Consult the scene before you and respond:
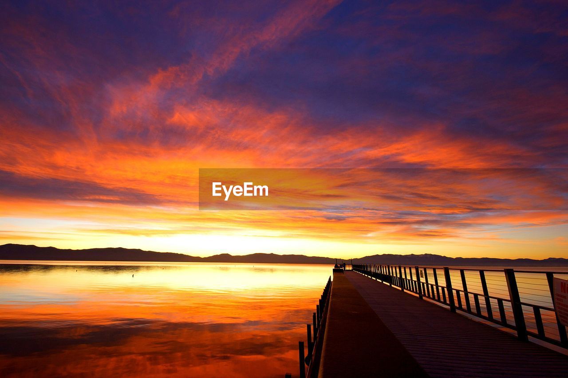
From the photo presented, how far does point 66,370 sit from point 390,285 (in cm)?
2025

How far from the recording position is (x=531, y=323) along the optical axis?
2192 centimetres

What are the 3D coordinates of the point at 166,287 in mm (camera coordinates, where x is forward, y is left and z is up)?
(50594, 17797, -14848)

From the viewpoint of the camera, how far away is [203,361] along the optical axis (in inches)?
551

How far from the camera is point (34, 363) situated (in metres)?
13.7

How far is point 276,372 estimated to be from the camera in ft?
41.9

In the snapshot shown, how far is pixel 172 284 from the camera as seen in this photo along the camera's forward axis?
5597 centimetres

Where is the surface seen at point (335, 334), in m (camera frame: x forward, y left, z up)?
(6.79, -1.04, -2.95)

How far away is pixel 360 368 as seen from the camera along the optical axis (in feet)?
15.3

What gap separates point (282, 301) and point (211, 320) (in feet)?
38.3

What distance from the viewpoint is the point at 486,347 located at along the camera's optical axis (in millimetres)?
6871

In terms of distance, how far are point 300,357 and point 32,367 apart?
12.7 meters

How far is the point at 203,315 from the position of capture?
25.3 meters

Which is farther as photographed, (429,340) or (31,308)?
(31,308)

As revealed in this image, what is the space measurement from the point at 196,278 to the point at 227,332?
59.0m

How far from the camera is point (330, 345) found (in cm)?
591

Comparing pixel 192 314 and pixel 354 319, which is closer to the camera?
pixel 354 319

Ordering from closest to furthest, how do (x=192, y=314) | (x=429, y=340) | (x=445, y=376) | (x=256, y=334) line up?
(x=445, y=376), (x=429, y=340), (x=256, y=334), (x=192, y=314)

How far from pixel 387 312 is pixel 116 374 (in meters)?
10.1

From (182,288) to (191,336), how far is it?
104 ft

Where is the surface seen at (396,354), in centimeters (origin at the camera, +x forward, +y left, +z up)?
(540, -182, -267)

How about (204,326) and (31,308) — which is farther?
(31,308)

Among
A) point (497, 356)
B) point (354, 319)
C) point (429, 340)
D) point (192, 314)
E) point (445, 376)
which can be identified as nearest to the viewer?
point (445, 376)
